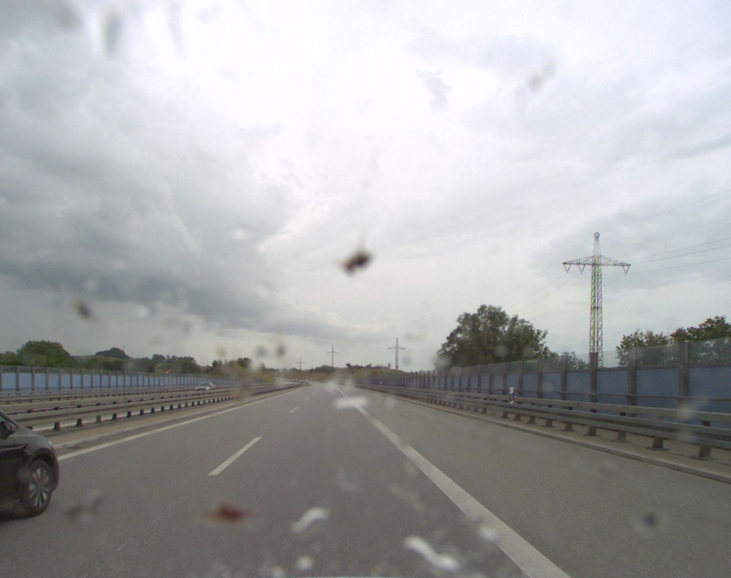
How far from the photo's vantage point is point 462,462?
372 inches

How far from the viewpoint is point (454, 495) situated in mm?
6755

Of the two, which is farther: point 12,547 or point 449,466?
point 449,466

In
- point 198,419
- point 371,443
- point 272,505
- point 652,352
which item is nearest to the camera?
point 272,505

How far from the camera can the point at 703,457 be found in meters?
9.34

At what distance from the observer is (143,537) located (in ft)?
15.4

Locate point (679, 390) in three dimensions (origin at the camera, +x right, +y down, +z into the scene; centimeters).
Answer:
(697, 229, 1228)

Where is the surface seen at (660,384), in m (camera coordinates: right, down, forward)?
(6.92, 2.27, 12.96)

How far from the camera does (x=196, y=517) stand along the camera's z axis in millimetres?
5527

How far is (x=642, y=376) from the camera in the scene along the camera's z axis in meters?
13.8

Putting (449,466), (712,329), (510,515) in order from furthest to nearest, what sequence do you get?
(712,329)
(449,466)
(510,515)

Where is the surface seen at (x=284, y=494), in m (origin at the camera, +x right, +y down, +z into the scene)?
(-1.08, 2.68, 6.72)

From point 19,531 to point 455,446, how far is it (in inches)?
354

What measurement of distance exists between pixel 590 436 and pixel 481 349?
31.3 meters

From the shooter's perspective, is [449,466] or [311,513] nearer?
[311,513]

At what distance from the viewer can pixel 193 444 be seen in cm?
1232

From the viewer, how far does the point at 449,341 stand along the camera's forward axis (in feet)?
158

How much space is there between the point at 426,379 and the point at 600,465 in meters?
34.5

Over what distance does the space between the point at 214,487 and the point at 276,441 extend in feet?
19.4

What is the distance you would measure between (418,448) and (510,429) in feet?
17.5

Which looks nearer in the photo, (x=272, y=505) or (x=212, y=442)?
(x=272, y=505)

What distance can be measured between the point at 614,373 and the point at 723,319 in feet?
259

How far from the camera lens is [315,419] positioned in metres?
20.4
